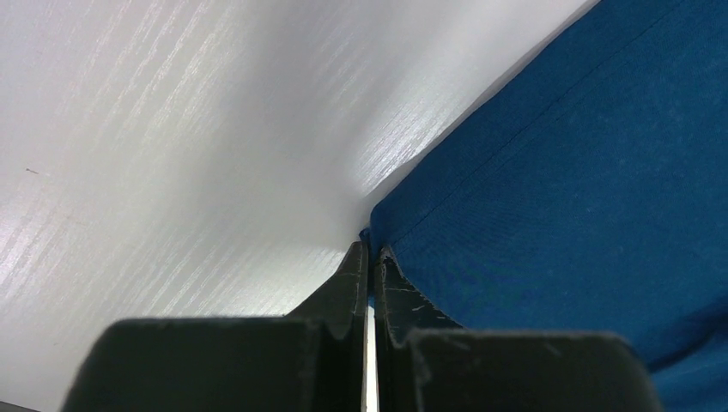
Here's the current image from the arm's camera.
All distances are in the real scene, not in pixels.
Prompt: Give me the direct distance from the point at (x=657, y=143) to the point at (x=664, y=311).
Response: About 101 millimetres, straight-line.

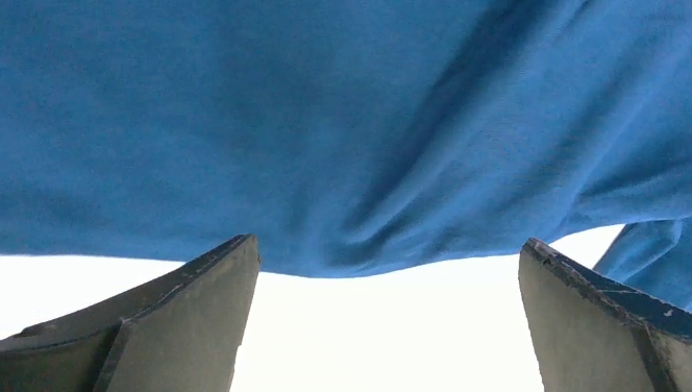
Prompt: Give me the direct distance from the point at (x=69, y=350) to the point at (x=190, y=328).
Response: About 38 millimetres, straight-line.

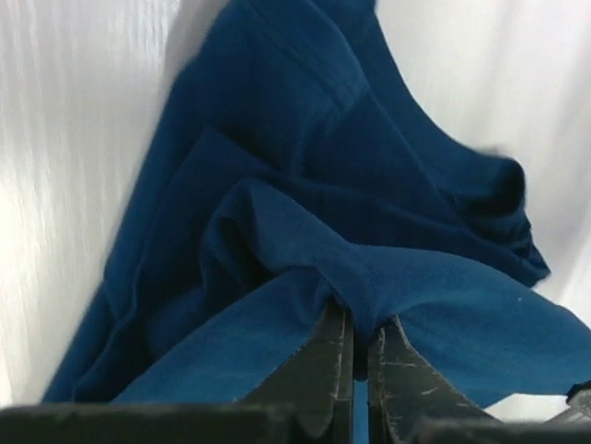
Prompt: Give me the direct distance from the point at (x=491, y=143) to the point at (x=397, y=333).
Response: About 205 millimetres, straight-line.

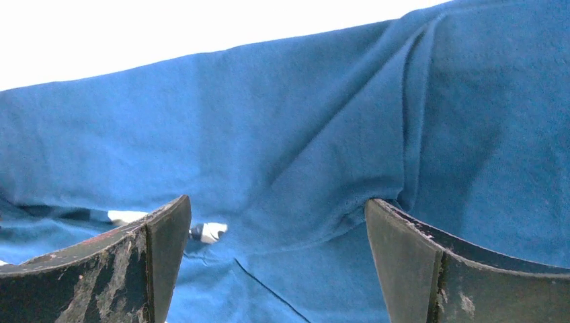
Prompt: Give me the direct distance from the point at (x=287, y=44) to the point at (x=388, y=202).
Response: About 98 millimetres, straight-line.

